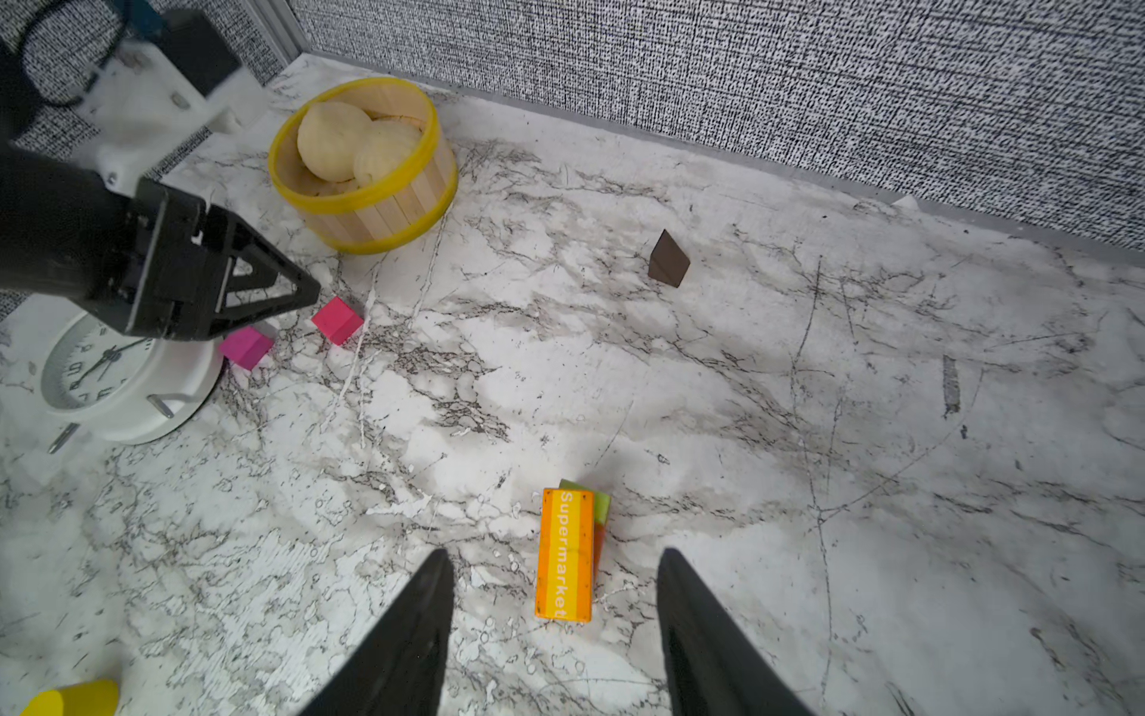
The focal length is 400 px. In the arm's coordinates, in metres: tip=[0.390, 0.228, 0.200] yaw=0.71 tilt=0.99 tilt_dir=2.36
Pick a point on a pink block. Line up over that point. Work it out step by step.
Pink block: pixel (336, 319)
Going straight down, the gripper lands at: (580, 580)
Offset right in the image ≈ -0.208 m
Offset up in the image ≈ 0.188 m
Image right, in the arm's axes = (cos(yaw), sin(yaw)) = (cos(0.71), sin(0.71)) = (0.758, 0.652)
Image up, in the arm's axes = (-sin(yaw), cos(yaw)) = (-0.652, 0.758)
Move = offset right × image right + offset up × image up = -0.208 × (0.758, 0.652) + 0.188 × (-0.652, 0.758) = (-0.280, 0.007) m
New position = tip + move = (0.390, 0.228) + (-0.280, 0.007) = (0.110, 0.235) m
Length of the move = √((-0.280)² + 0.007²) = 0.280 m
Already lined up (within 0.02 m)? 0.280 ≥ 0.02, so no
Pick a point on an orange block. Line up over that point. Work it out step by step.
Orange block: pixel (566, 511)
Going straight down, the gripper lands at: (580, 580)
Offset right in the image ≈ -0.007 m
Offset up in the image ≈ 0.031 m
Image right, in the arm's axes = (cos(yaw), sin(yaw)) = (cos(0.71), sin(0.71)) = (0.758, 0.652)
Image up, in the arm's axes = (-sin(yaw), cos(yaw)) = (-0.652, 0.758)
Move = offset right × image right + offset up × image up = -0.007 × (0.758, 0.652) + 0.031 × (-0.652, 0.758) = (-0.026, 0.019) m
New position = tip + move = (0.390, 0.228) + (-0.026, 0.019) = (0.364, 0.247) m
Length of the move = √((-0.026)² + 0.019²) = 0.032 m
Already lined up (within 0.02 m)? 0.032 ≥ 0.02, so no
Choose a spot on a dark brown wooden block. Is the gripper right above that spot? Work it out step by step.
Dark brown wooden block: pixel (670, 262)
Going straight down, the gripper lands at: (580, 580)
Offset right in the image ≈ 0.079 m
Offset up in the image ≈ 0.217 m
Image right, in the arm's axes = (cos(yaw), sin(yaw)) = (cos(0.71), sin(0.71)) = (0.758, 0.652)
Image up, in the arm's axes = (-sin(yaw), cos(yaw)) = (-0.652, 0.758)
Move = offset right × image right + offset up × image up = 0.079 × (0.758, 0.652) + 0.217 × (-0.652, 0.758) = (-0.082, 0.216) m
New position = tip + move = (0.390, 0.228) + (-0.082, 0.216) = (0.308, 0.444) m
Length of the move = √((-0.082)² + 0.216²) = 0.231 m
Lined up (within 0.02 m)? 0.231 ≥ 0.02, so no
